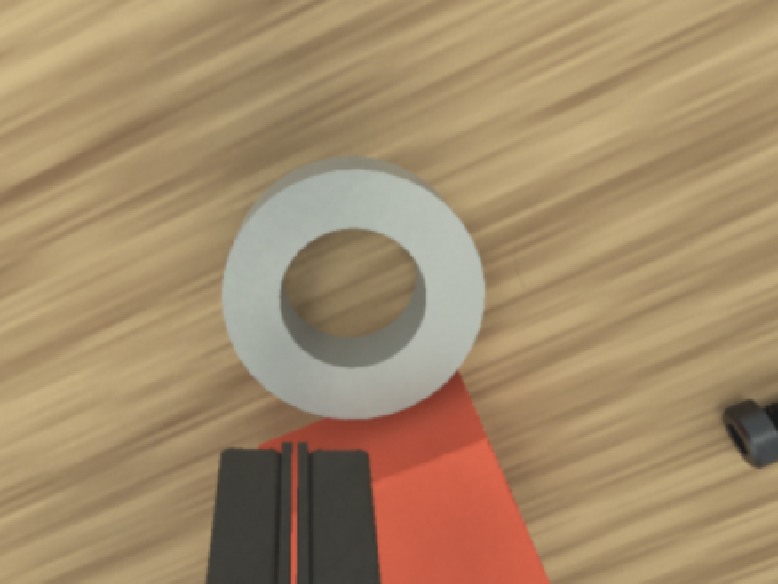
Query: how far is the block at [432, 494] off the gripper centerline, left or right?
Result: 28 millimeters to the right.
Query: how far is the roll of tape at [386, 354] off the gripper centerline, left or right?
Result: 20 millimeters to the right.
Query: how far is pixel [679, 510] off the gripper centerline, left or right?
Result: 98 millimeters to the right.
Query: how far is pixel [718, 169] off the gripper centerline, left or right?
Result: 96 millimeters to the right.
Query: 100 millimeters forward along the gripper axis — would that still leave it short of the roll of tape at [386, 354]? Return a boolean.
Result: False
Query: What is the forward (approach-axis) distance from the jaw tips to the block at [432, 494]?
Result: 44 millimeters.
